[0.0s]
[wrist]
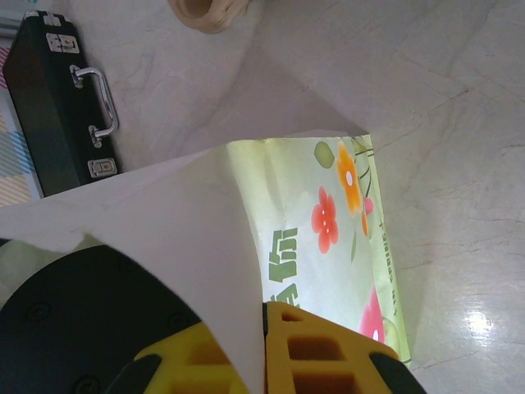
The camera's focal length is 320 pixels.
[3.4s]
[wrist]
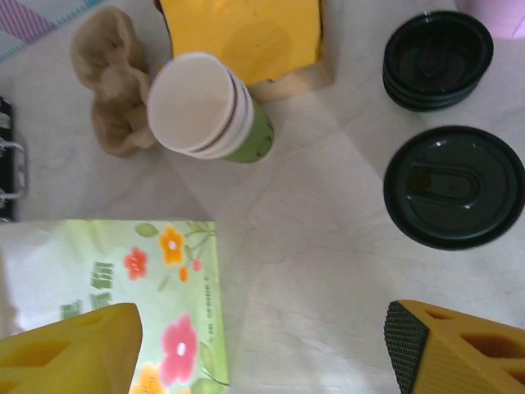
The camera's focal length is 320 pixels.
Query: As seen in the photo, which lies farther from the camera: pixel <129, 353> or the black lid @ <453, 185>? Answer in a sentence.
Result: The black lid @ <453, 185> is farther.
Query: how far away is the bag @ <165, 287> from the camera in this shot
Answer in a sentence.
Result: The bag @ <165, 287> sits about 31.2 cm away.
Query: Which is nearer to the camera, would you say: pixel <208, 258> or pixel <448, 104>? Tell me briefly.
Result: Should be pixel <448, 104>.
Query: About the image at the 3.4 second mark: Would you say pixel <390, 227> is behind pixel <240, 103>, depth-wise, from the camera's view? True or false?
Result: true
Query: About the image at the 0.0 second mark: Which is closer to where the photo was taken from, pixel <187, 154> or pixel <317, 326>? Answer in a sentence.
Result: Pixel <317, 326> is in front.
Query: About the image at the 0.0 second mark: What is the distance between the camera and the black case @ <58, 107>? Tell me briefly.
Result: Looks like 47.5 cm.
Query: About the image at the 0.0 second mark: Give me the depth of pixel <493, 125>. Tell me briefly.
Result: Looks like 21.2 cm.
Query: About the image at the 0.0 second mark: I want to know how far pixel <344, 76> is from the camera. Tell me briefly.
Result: Around 26.6 cm.
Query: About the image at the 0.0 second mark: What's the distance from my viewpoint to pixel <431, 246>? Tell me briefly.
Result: 25.5 cm, roughly.
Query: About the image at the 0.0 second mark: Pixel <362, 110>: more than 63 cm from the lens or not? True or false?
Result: false
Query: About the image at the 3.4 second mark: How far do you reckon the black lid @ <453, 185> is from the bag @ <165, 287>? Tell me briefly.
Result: Estimated: 26.0 cm.
